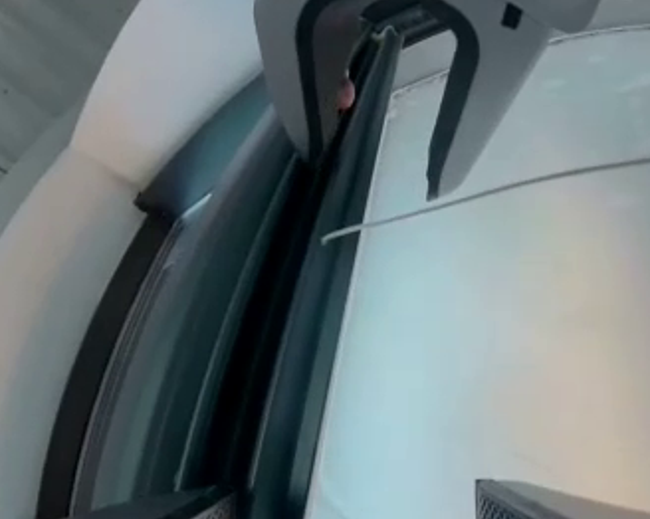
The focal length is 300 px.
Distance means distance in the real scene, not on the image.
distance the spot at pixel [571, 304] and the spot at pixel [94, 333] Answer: roughly 83.1 cm
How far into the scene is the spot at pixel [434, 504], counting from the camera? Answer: roughly 9.9 cm
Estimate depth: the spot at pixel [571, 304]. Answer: roughly 12.1 cm
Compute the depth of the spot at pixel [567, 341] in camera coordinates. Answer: roughly 11.1 cm
